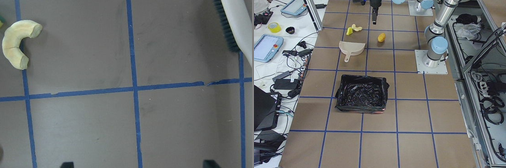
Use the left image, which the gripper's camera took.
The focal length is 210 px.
Input: Could you tell me the side and height adjustment to line the gripper up with the white brush @ (243, 31)?
[a] 22.5 centimetres left and 14.9 centimetres up
[b] 22.5 centimetres right and 14.9 centimetres up
[c] 22.5 centimetres right and 14.9 centimetres down
[d] 22.5 centimetres left and 14.9 centimetres down
Output: b
Input: What would it take, sideways and vertically, for the arm to point at the pale yellow crescent slice @ (17, 44)?
[a] 23.5 centimetres left and 12.8 centimetres down
[b] 23.5 centimetres right and 12.8 centimetres up
[c] 23.5 centimetres left and 12.8 centimetres up
[d] 23.5 centimetres right and 12.8 centimetres down
Output: c
Input: Estimate how much forward motion is left before the fingertips draw even with the pale yellow crescent slice @ (17, 44).
[a] 30.1 centimetres
[b] 15.2 centimetres
Output: a
Input: How far in front of the tool tip does the white brush @ (243, 31) sit along the tool axis, ignoring sideways offset?
[a] 7.6 centimetres
[b] 11.5 centimetres
[c] 17.4 centimetres
[d] 26.3 centimetres
Output: d
